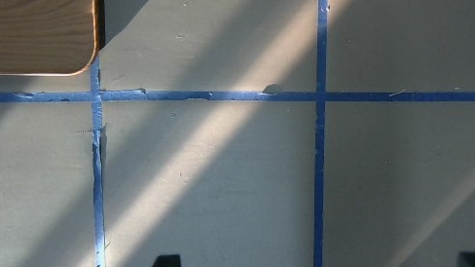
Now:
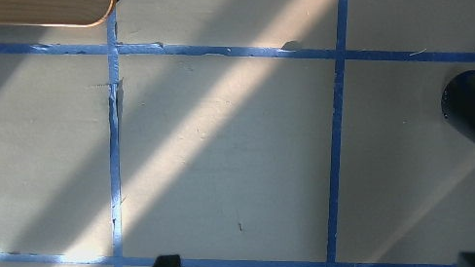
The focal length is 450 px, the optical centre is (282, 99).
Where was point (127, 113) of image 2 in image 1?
[110, 159]
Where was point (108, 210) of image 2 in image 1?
[92, 257]
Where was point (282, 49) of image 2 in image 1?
[263, 92]
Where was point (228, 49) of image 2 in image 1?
[210, 93]
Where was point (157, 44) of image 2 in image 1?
[139, 90]
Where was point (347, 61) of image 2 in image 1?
[327, 103]
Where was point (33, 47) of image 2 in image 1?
[18, 96]
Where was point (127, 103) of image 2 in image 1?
[111, 149]
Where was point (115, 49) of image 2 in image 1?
[98, 96]
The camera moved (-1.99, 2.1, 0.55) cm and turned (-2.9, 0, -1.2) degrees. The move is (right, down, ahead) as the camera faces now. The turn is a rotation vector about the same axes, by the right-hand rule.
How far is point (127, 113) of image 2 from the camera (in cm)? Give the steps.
In image 1: (110, 159)
Lens distortion: small
Corrected for the turn = (110, 159) rotated by (2.9, 0, 1.2) degrees = (110, 132)
Parallax in y = 132 − 113 = 19 px
Pixels from centre = 132 − 99 = 33 px
Depth = (focal length × move down − pixels from centre × move ahead) ÷ parallax = (450 × 2.1 − 33 × 0.55) ÷ 19 = (945 − 18.15) ÷ 19 = 926.85 ÷ 19 = 48.8 cm
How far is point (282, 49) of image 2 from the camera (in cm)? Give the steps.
In image 1: (263, 92)
Lens distortion: small
Corrected for the turn = (263, 92) rotated by (2.9, 0, 1.2) degrees = (263, 69)
Parallax in y = 69 − 49 = 20 px
Pixels from centre = 69 − 99 = -30 px
Depth = (focal length × move down − pixels from centre × move ahead) ÷ parallax = (450 × 2.1 − (-30) × 0.55) ÷ 20 = (945 − (-16.5)) ÷ 20 = 961.5 ÷ 20 = 48.1 cm
